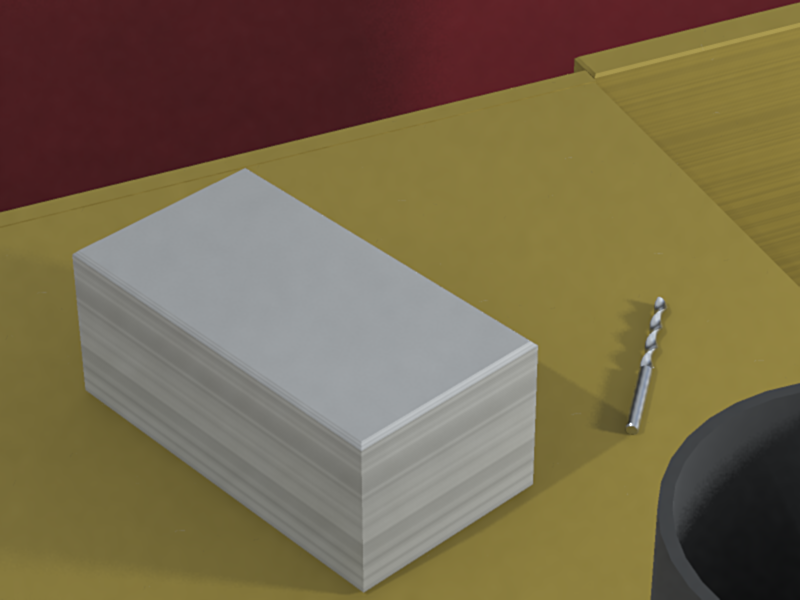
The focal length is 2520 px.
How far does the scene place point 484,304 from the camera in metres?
0.729

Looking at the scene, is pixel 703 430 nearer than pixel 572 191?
Yes

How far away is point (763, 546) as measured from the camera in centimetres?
55.9

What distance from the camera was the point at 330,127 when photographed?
1.401 m

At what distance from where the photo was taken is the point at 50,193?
133.5cm

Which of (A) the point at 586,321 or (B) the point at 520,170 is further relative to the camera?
(B) the point at 520,170

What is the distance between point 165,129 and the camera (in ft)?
4.424

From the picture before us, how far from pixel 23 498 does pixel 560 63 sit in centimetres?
84.1

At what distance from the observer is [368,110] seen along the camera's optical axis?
4.618 ft

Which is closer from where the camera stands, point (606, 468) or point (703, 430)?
point (703, 430)

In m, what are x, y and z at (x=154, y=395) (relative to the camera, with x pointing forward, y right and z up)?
(0.667, -0.065, -0.025)

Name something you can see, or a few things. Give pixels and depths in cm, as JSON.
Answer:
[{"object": "block", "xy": [308, 374], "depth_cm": 62.3}]

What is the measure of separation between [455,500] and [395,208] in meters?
0.153

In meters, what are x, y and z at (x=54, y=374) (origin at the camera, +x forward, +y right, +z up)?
(0.703, -0.096, -0.021)

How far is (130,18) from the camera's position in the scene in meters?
1.300

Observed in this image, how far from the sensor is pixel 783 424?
539 millimetres

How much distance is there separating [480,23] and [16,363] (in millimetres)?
742

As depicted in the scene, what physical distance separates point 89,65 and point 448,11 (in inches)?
8.40
